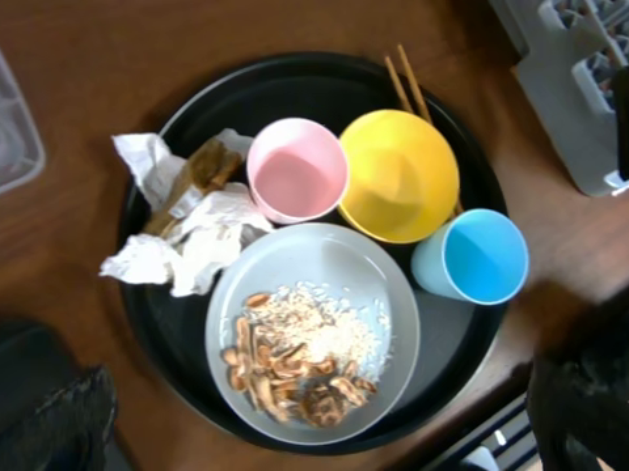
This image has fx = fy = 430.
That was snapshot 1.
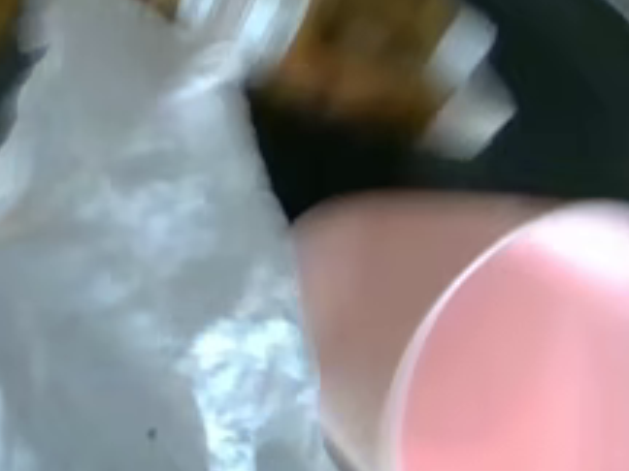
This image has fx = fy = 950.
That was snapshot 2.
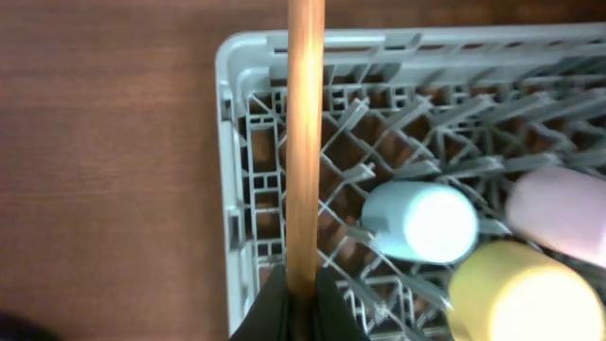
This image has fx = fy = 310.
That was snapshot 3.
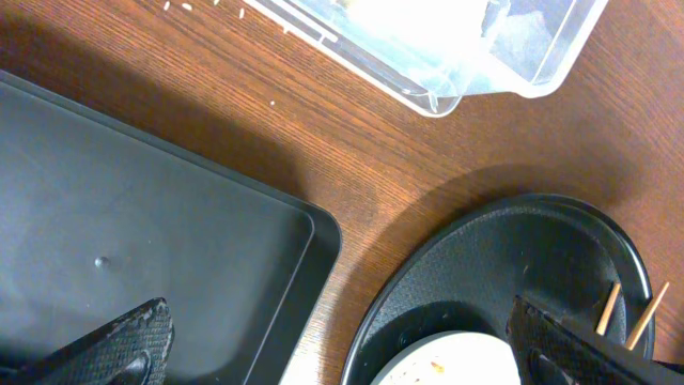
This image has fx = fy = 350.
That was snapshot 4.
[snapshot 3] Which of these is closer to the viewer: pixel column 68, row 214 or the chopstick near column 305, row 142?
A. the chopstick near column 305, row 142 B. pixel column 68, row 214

A. the chopstick near column 305, row 142

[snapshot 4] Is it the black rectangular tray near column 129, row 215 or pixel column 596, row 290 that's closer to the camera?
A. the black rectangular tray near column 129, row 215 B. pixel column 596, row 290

A. the black rectangular tray near column 129, row 215

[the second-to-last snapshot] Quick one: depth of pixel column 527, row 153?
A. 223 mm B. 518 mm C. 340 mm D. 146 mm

C. 340 mm

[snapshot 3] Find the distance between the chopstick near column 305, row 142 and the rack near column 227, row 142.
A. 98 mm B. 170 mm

B. 170 mm

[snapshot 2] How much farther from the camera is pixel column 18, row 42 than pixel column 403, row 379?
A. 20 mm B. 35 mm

B. 35 mm

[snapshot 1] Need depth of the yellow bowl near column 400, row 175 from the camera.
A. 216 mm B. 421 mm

B. 421 mm

